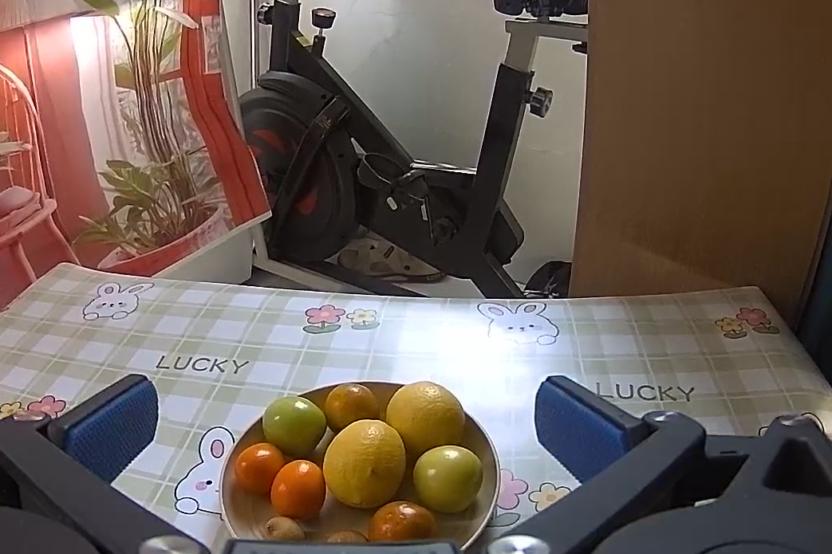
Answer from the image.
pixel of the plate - (487, 494)
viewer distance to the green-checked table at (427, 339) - 55.4 cm
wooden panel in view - yes
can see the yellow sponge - no
